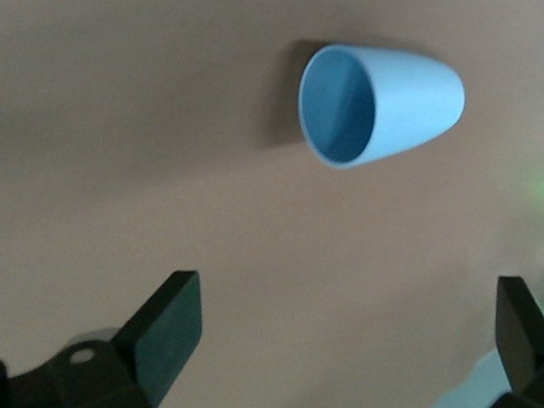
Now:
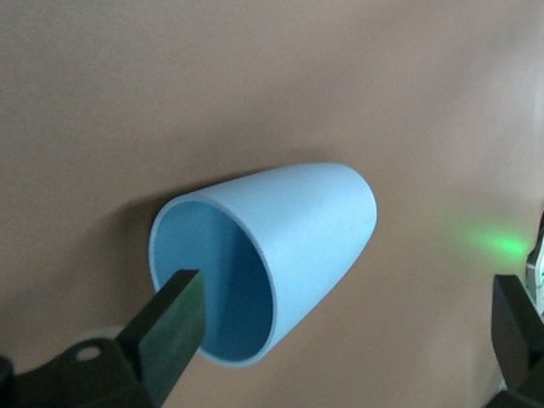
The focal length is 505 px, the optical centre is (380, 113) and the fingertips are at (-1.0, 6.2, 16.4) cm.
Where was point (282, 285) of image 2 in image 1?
[381, 125]
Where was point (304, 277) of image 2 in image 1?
[396, 129]
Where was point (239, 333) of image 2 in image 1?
[343, 145]
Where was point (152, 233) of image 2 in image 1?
[309, 64]
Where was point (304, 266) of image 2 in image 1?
[398, 122]
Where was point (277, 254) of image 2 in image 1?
[384, 103]
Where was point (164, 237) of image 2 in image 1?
[316, 69]
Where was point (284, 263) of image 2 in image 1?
[386, 112]
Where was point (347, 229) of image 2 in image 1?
[437, 111]
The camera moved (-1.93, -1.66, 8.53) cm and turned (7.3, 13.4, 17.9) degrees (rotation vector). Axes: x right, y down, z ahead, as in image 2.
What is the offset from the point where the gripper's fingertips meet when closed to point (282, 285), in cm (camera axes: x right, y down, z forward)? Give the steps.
Match in image 1: (381, 125)
Lens distortion: small
Corrected for the turn = (381, 125) rotated by (-7.3, -13.4, -17.9) degrees = (276, 208)
Disparity in y = 208 - 285 = -77 px
Pixels from centre = 208 - 113 = 95 px
Depth = (focal length * move down - pixels from centre * move ahead) / disparity = (505 * (-1.66) - 95 * 8.53) / (-77) = (-838.3 - 810.35) / (-77) = -1648.65 / (-77) = 21.4 cm
Right of the camera = (x - centre x) * depth / focal length = (282 - 380) * 21.4 / 505 = -4.2 cm
Down from the camera = (y - centre y) * depth / focal length = (285 - 113) * 21.4 / 505 = 7.3 cm
From the fingertips = (right, down, depth) - fingertips = (-4.2, 7.3, 21.4) - (-1.0, 6.2, 16.4) = (-3.2, 1.1, 5.0) cm
Is that point where the fingertips would close? no
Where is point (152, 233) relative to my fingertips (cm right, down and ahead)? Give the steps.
Match in image 1: (309, 64)
Lens distortion: small
Corrected for the turn = (309, 64) rotated by (-7.3, -13.4, -17.9) degrees = (182, 172)
Disparity in y = 172 - 233 = -61 px
Pixels from centre = 172 - 113 = 59 px
Depth = (focal length * move down - pixels from centre * move ahead) / disparity = (505 * (-1.66) - 59 * 8.53) / (-61) = (-838.3 - 503.27) / (-61) = -1341.57 / (-61) = 22.0 cm
Right of the camera = (x - centre x) * depth / focal length = (152 - 380) * 22.0 / 505 = -9.9 cm
Down from the camera = (y - centre y) * depth / focal length = (233 - 113) * 22.0 / 505 = 5.2 cm
From the fingertips = (right, down, depth) - fingertips = (-9.9, 5.2, 22.0) - (-1.0, 6.2, 16.4) = (-8.9, -1.0, 5.6) cm
Is that point where the fingertips would close? no
